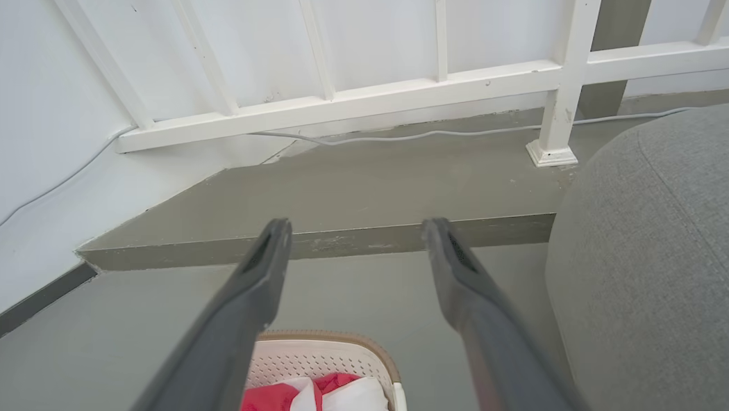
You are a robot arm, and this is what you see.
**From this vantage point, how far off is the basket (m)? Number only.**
0.435

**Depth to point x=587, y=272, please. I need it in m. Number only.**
0.326

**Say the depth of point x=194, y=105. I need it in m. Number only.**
0.740

